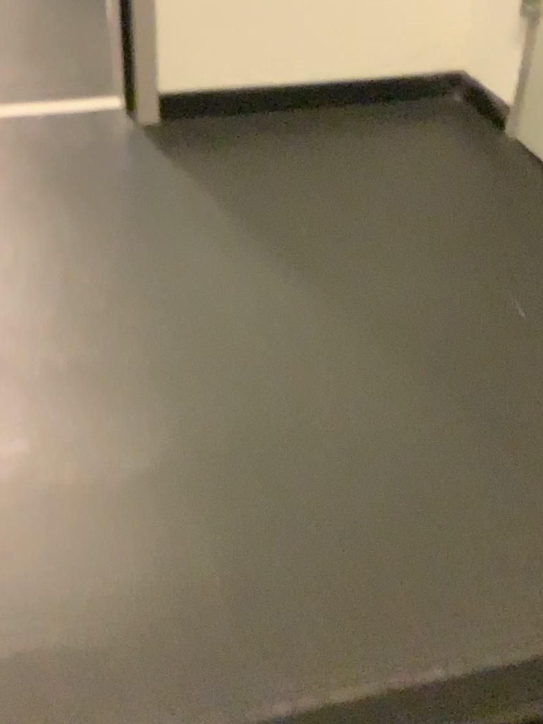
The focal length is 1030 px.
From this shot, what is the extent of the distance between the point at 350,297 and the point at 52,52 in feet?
3.36

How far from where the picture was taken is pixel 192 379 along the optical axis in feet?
3.96

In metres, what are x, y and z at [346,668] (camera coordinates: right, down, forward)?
(0.06, 0.26, 0.89)

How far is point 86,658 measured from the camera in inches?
35.0

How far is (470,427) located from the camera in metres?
1.15

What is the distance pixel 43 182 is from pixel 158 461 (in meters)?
0.68

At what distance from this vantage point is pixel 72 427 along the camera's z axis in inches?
44.5

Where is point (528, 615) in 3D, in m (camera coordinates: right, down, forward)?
(0.23, 0.23, 0.94)

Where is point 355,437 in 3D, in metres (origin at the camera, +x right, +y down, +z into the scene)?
(0.09, 0.08, 1.13)

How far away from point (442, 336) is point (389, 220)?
11.9 inches

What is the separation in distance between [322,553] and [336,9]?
3.63 ft

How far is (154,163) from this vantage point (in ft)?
5.47

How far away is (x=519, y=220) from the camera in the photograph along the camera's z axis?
1.56 meters

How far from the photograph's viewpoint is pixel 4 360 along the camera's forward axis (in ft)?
4.02

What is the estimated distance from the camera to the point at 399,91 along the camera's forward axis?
1.89m

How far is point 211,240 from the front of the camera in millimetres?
1476
